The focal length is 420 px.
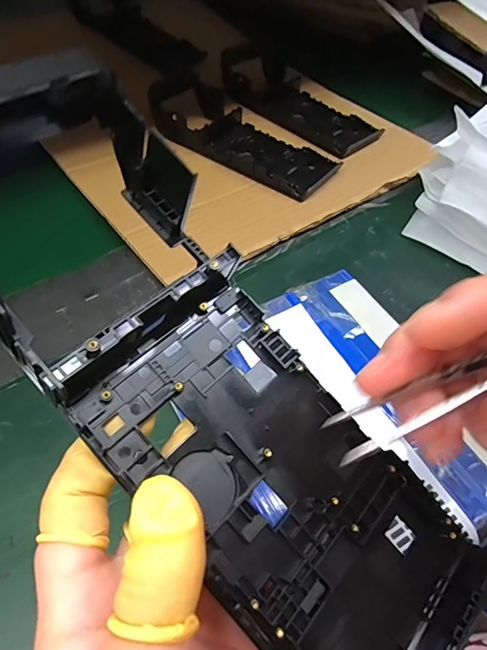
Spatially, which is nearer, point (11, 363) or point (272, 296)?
point (11, 363)

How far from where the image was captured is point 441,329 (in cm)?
10.4

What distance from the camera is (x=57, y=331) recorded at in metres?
0.320

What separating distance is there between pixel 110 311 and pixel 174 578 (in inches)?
10.53

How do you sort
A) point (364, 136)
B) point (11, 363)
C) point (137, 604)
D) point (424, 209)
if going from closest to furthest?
point (137, 604) → point (11, 363) → point (424, 209) → point (364, 136)

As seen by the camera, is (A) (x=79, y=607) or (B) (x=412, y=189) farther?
(B) (x=412, y=189)

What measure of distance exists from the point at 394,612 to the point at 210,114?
0.525m

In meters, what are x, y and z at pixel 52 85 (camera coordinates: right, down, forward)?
(-0.054, -0.068, 0.120)

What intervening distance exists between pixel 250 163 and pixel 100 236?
0.583 feet

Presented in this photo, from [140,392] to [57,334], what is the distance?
8.27 inches

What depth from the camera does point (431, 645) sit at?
134 millimetres

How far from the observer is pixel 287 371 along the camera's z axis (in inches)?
6.17

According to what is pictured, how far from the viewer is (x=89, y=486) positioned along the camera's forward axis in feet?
0.413

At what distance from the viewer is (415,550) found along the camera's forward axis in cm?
14.9

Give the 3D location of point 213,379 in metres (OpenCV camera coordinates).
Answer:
(-0.010, 0.019, 0.147)

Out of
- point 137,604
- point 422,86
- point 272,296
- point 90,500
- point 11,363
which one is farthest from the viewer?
point 422,86

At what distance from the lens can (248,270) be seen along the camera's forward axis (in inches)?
14.82

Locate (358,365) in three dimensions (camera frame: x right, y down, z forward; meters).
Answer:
(0.087, 0.030, 0.318)

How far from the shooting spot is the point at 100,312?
337mm

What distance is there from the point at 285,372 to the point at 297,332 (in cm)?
17.5

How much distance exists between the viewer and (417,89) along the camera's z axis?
700 mm

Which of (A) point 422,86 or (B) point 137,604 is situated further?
(A) point 422,86

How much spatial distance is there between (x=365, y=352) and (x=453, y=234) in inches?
6.83
